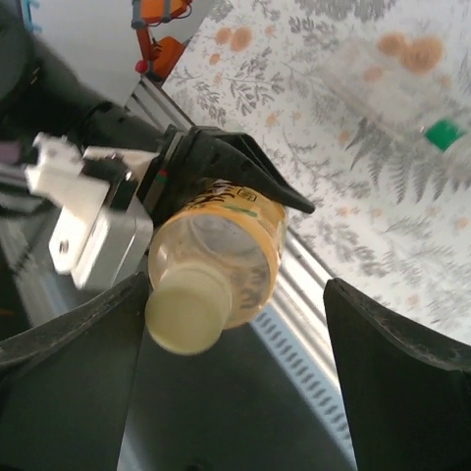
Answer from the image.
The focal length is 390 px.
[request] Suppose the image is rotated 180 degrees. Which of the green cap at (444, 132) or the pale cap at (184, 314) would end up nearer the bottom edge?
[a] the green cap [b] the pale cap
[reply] [a]
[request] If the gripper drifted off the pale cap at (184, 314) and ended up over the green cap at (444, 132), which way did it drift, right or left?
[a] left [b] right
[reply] [b]
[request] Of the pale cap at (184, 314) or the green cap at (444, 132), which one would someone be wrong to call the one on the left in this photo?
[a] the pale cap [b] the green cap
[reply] [b]
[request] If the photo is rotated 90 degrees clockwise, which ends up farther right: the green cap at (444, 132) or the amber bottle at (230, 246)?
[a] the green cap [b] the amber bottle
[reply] [a]
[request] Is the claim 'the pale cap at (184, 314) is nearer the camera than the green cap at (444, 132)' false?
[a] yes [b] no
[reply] [b]
